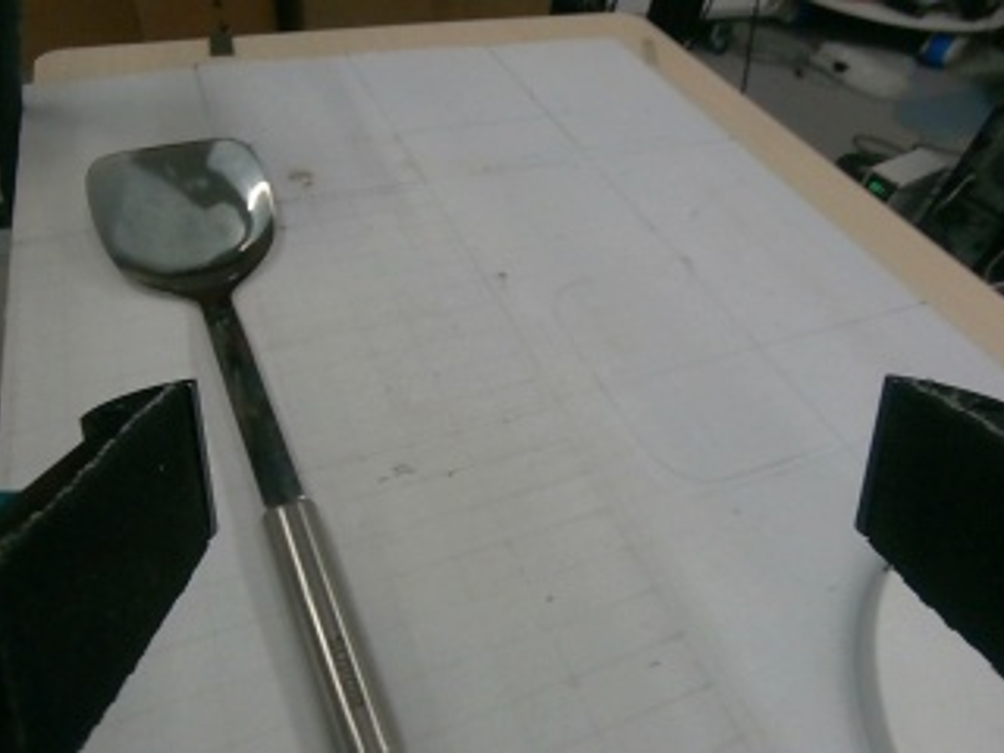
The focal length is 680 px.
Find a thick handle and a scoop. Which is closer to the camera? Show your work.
Thick handle: at (356, 710), depth: about 23.4 cm
Scoop: at (180, 196), depth: about 37.9 cm
Depths: 23.4 < 37.9
Closer: thick handle
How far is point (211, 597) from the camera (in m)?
0.26
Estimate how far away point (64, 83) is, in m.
0.51
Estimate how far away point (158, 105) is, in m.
0.50
